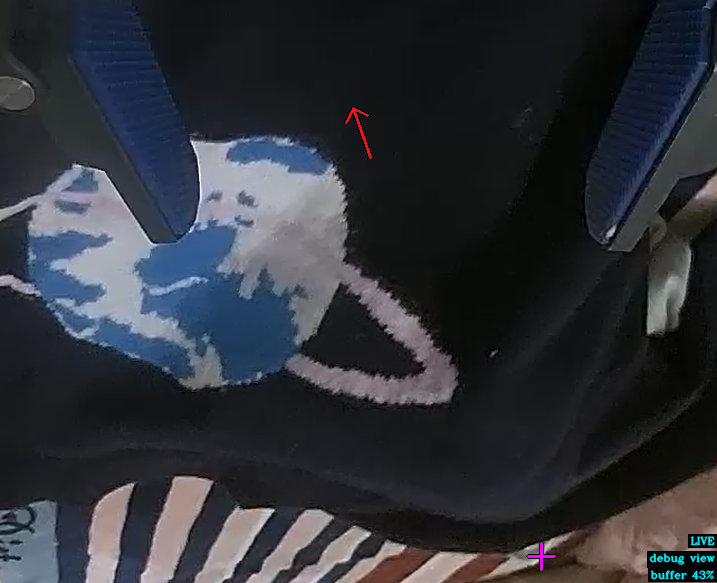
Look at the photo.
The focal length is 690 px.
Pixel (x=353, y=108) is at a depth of 238 millimetres.
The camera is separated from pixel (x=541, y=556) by 976 millimetres.
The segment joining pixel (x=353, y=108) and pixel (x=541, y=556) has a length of 917 millimetres.
